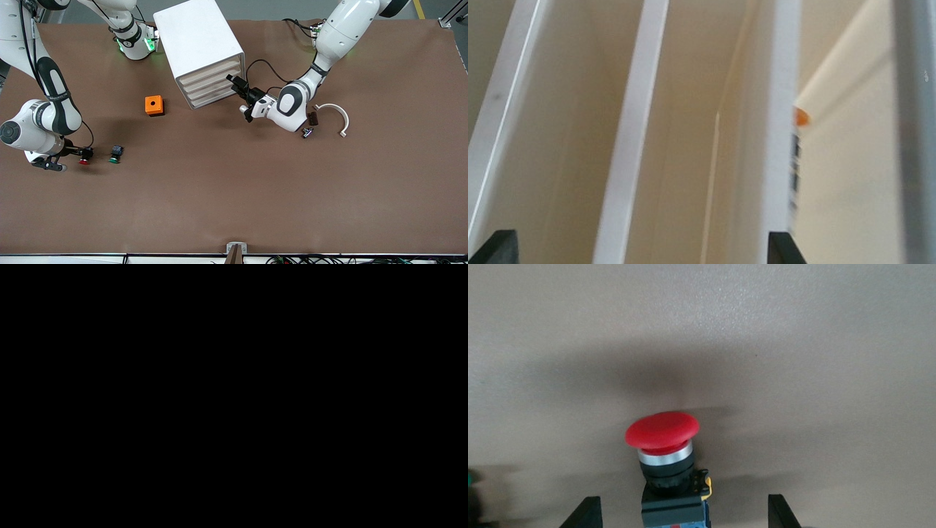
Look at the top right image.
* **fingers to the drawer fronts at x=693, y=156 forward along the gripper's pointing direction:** 33.2 centimeters
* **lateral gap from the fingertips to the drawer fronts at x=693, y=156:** Right: 3.8 centimeters
